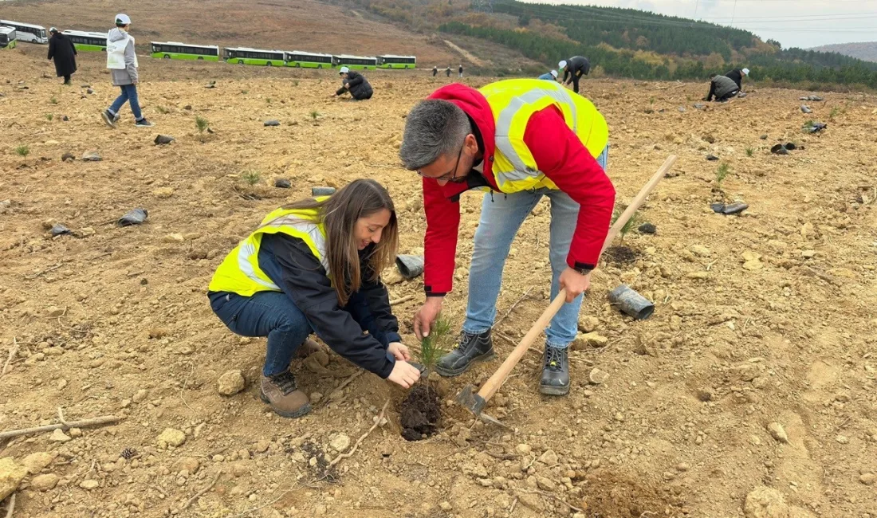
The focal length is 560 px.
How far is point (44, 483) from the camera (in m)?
2.137
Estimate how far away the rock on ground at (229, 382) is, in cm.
268.0
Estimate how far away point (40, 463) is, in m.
2.207
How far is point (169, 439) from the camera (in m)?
2.398
